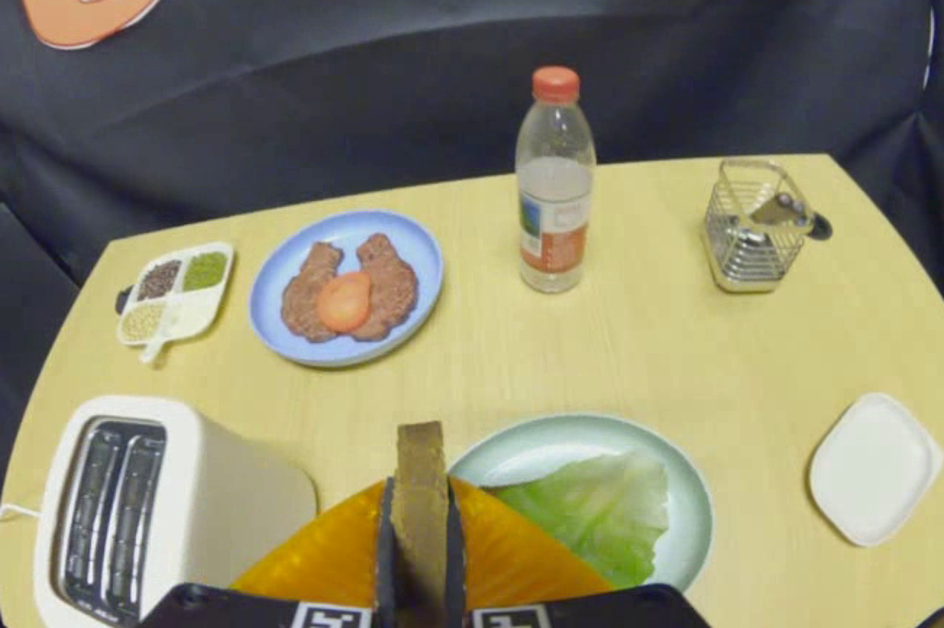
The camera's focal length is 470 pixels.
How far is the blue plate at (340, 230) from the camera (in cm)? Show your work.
True size ≈ 21.1 cm
Opposite edges: (254, 326), (439, 252)
Apparent size = √((439 - 254)² + (326 - 252)²) = 199 px
Depth = focal length · true size / apparent size = 470 · 21.1 / 199 = 49.8 cm
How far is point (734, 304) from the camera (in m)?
0.390
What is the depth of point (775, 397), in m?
0.309
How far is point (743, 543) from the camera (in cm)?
22.7
